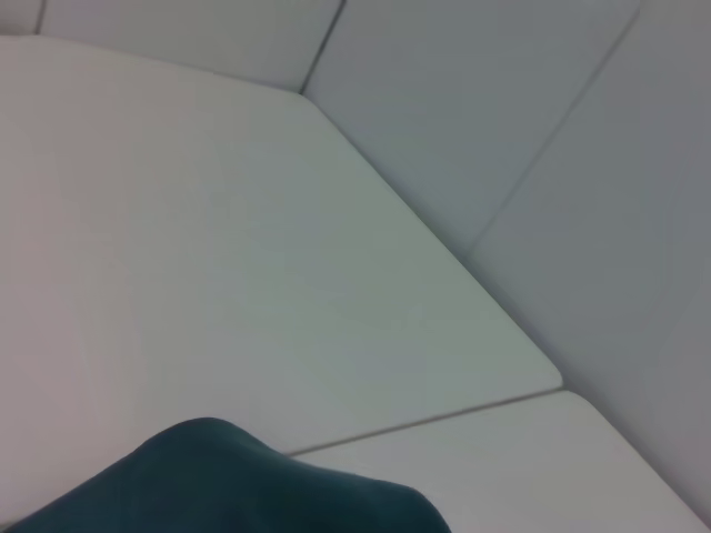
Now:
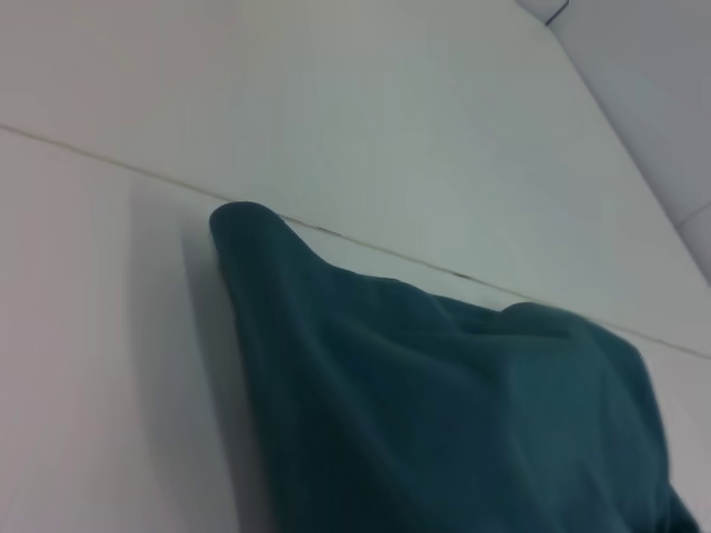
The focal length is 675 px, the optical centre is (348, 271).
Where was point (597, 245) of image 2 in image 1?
[356, 340]
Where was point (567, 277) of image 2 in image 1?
[312, 404]
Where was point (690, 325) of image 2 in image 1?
[479, 377]
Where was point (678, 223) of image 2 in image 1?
[464, 256]
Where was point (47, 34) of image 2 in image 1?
out of view
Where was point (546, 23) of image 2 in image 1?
[300, 91]
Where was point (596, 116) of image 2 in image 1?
[363, 173]
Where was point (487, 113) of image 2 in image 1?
[210, 244]
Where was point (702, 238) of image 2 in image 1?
[488, 264]
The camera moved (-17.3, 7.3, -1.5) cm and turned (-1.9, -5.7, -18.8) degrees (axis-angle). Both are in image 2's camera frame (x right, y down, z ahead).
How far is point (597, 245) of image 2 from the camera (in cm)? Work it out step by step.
Match in image 1: (356, 340)
Lens distortion: small
Without the rotation = (356, 340) rotated by (1.9, 5.7, 18.8) degrees = (403, 328)
Disparity in x = 403 - 597 = -194 px
Pixels from centre = 403 - 348 = 55 px
Depth = (focal length × move right - pixels from centre × move ahead) / disparity = (675 × (-17.3) - 55 × (-1.5)) / (-194) = (-11677.5 - (-82.5)) / (-194) = -11595 / (-194) = 59.8 cm
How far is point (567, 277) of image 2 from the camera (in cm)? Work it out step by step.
Match in image 1: (312, 404)
Lens distortion: small
Without the rotation = (312, 404) rotated by (1.9, 5.7, 18.8) degrees = (341, 373)
Disparity in x = 341 - 567 = -226 px
Pixels from centre = 341 - 348 = -7 px
Depth = (focal length × move right - pixels from centre × move ahead) / disparity = (675 × (-17.3) - (-7) × (-1.5)) / (-226) = (-11677.5 - 10.5) / (-226) = -11688 / (-226) = 51.7 cm
